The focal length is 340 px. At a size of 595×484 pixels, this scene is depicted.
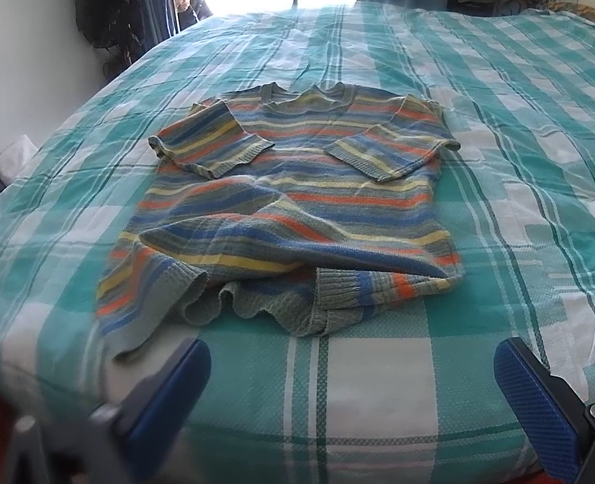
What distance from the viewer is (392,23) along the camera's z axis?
3.336 ft

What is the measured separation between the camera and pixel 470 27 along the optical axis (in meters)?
1.032

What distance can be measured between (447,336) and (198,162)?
0.363m

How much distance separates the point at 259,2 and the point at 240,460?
3.195 meters

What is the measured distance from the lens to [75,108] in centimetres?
191.4

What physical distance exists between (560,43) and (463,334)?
1320 mm

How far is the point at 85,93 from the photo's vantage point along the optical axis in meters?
1.971

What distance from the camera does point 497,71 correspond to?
687 millimetres

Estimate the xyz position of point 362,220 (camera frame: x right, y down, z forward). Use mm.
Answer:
(63, -21, 323)

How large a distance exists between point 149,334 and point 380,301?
174 mm

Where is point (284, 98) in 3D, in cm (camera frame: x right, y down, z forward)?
(-2.9, -25.2, 55.6)

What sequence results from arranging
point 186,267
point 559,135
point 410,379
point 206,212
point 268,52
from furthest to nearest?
point 268,52
point 559,135
point 206,212
point 186,267
point 410,379

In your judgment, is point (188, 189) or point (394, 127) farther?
point (394, 127)

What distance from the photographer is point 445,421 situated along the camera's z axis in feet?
0.619

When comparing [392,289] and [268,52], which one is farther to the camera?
[268,52]

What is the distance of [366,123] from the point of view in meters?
0.471

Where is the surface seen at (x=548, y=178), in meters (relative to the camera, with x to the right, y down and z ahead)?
(0.350, -0.092, 0.372)

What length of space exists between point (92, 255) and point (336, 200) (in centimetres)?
28.1

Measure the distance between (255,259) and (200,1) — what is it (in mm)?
3285

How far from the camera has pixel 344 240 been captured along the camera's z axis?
29.6 centimetres

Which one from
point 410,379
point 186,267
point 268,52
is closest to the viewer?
point 410,379

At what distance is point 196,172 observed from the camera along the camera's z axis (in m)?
0.418

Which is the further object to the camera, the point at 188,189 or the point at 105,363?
the point at 188,189
